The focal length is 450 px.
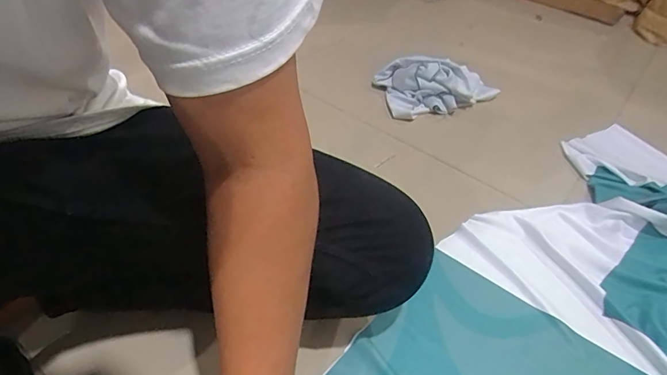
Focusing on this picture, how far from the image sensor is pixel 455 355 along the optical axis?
0.498m

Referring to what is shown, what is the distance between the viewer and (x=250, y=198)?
303 millimetres

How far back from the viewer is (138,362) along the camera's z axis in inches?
17.92

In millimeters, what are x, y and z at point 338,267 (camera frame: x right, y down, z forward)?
(4, 72, 405)

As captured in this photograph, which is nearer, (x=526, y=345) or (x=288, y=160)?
(x=288, y=160)

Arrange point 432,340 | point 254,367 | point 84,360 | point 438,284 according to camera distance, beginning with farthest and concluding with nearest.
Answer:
point 438,284 > point 432,340 > point 84,360 > point 254,367

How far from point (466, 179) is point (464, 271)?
21.0cm

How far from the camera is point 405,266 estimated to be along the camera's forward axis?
16.38 inches

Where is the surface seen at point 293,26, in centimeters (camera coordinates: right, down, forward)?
(-2.4, -9.8, 27.3)

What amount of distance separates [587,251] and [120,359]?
594 millimetres

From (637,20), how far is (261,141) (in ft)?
4.057

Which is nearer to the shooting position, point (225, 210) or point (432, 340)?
point (225, 210)

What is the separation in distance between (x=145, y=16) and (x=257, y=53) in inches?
2.36

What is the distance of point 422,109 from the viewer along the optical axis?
0.868m

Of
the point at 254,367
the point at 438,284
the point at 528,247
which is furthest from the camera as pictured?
the point at 528,247

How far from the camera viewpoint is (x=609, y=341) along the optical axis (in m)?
0.525

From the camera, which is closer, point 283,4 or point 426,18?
point 283,4

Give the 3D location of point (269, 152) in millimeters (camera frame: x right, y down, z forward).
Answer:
(-41, -22, 288)

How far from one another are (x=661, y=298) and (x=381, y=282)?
0.401 meters

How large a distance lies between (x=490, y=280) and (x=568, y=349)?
115mm

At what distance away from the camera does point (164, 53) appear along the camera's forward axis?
0.801 feet

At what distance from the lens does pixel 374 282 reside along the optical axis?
0.415 m

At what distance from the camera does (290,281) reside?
1.086 ft
